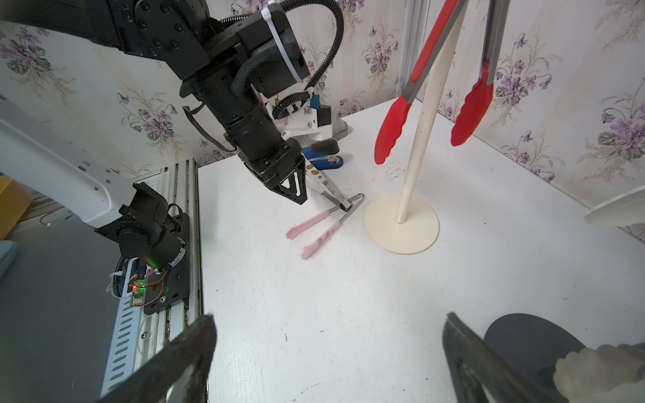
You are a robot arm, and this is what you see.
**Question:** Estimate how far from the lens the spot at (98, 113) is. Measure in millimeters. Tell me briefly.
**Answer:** The camera sees the spot at (98, 113) at a depth of 522mm.

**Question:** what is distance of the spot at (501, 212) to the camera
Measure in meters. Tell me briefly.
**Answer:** The depth of the spot at (501, 212) is 0.44m.

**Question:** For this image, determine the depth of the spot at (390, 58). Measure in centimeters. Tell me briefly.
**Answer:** The spot at (390, 58) is at a depth of 72cm.

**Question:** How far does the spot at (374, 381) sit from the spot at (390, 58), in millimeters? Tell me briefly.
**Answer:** A string stretched from the spot at (390, 58) to the spot at (374, 381) would measure 780mm.

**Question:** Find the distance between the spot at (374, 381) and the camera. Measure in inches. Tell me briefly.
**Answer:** Seen from the camera, the spot at (374, 381) lies at a depth of 12in.

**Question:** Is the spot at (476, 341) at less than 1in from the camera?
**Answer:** no

